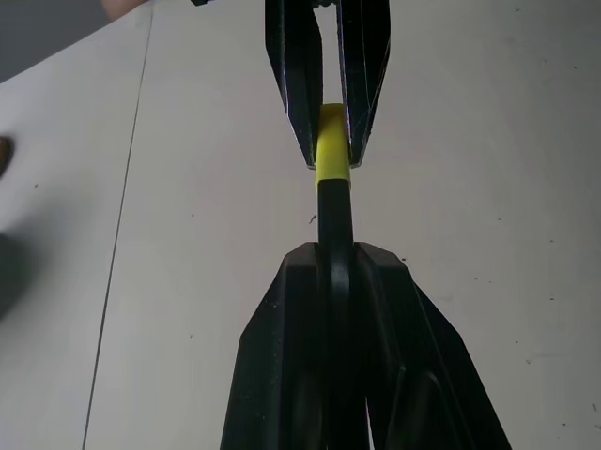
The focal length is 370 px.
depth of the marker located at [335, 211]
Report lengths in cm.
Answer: 9.8 cm
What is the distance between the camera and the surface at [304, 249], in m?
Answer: 0.088 m
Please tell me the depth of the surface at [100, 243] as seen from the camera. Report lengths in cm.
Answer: 29.0 cm
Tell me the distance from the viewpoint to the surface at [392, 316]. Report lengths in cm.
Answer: 6.4 cm
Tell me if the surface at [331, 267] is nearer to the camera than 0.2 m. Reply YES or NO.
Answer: YES
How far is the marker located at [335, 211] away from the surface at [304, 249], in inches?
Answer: 0.6 in
